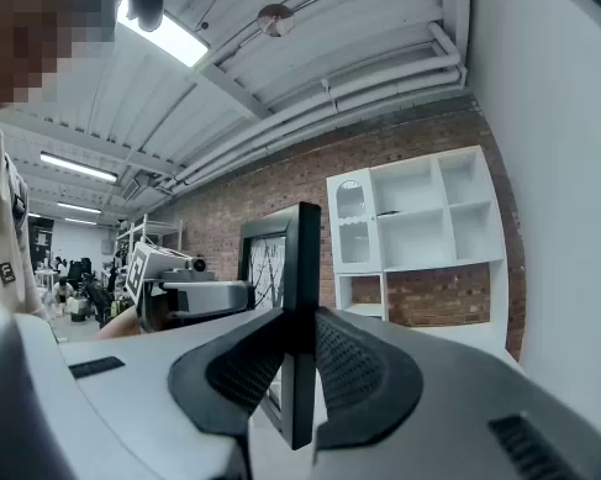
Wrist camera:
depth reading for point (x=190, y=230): 2.86 m
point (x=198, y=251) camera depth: 2.68 m
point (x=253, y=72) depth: 1.25 m
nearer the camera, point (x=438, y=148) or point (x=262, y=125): point (x=438, y=148)
